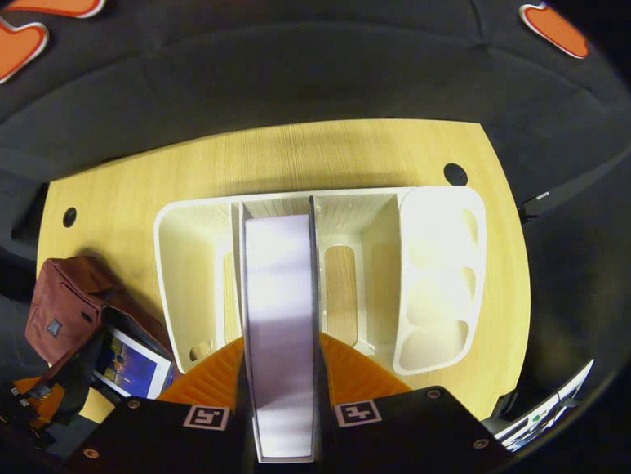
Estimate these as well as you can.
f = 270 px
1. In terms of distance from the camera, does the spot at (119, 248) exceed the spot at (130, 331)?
yes
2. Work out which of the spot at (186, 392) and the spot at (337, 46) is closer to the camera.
the spot at (186, 392)
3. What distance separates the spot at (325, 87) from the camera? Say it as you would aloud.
two hundred eighty-two millimetres
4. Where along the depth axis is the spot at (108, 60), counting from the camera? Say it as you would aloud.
one hundred thirty-two millimetres
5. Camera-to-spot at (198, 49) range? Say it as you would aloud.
one hundred sixty-five millimetres
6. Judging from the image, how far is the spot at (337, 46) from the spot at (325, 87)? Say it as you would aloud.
ninety-four millimetres
